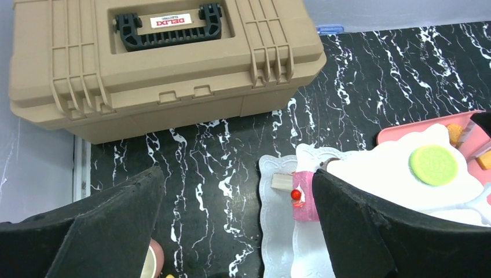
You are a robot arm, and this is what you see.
**Question:** How much jaw opening does the round green pastry require?
**Answer:** 1.9 inches

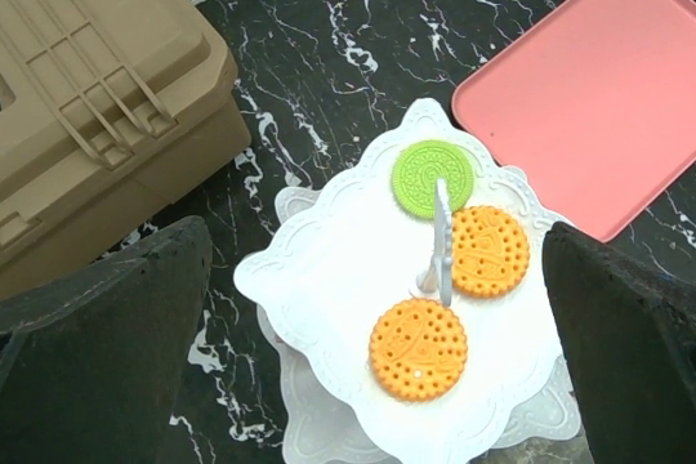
**Question:** How much jaw opening does the yellow dotted biscuit at (418,335) require?
**Answer:** 1.8 inches

